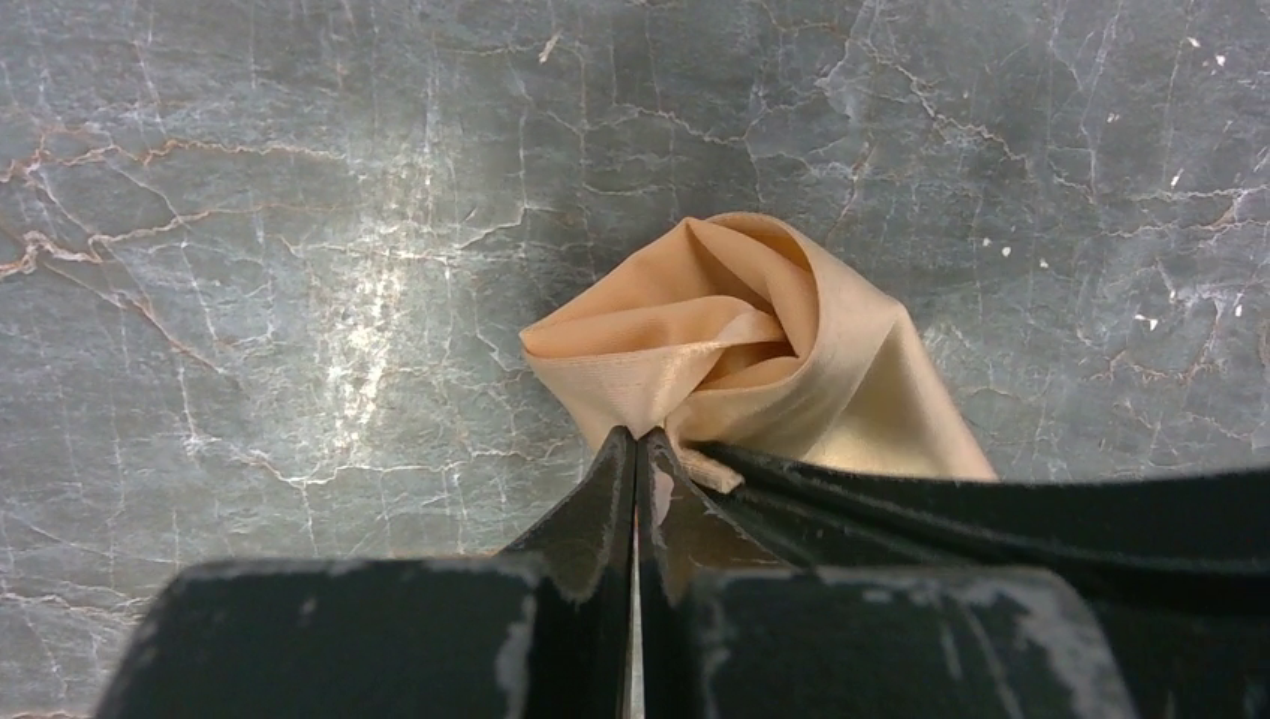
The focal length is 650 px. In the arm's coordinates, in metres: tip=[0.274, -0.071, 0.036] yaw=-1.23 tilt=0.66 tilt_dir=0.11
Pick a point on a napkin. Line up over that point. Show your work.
Napkin: at (730, 343)
Going straight down, the gripper lands at: (619, 406)
Gap right in the picture ≈ 0.019 m
Gap up in the picture ≈ 0.024 m
Picture right, in the arm's axes = (cos(yaw), sin(yaw)) = (cos(-1.23), sin(-1.23)) = (0.334, -0.942)
Picture up, in the arm's axes = (-sin(yaw), cos(yaw)) = (0.942, 0.334)
Move = gap right · picture right + gap up · picture up = 0.019 · (0.334, -0.942) + 0.024 · (0.942, 0.334) = (0.029, -0.010) m
Goal = tip + move = (0.274, -0.071) + (0.029, -0.010) = (0.303, -0.081) m
Distance to move = √(0.029² + (-0.010)²) = 0.031 m
Lined up to begin with (within 0.02 m)? 0.031 ≥ 0.02, so no
